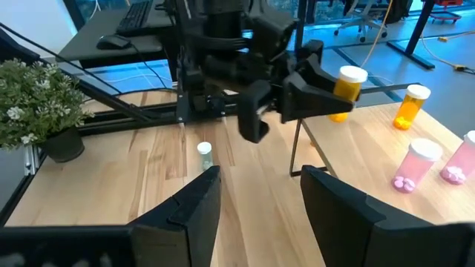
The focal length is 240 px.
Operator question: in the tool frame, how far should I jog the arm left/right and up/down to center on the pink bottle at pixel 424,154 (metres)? right: 0.170 / down: 0.047
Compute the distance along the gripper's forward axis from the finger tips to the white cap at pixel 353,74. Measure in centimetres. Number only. 19.5
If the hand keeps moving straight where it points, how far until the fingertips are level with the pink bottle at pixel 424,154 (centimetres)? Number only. 11.8
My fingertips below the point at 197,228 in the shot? no
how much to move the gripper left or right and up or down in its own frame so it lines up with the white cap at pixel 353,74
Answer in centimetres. right: 12.1 / up: 2.1
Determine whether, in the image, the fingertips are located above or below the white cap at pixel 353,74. below
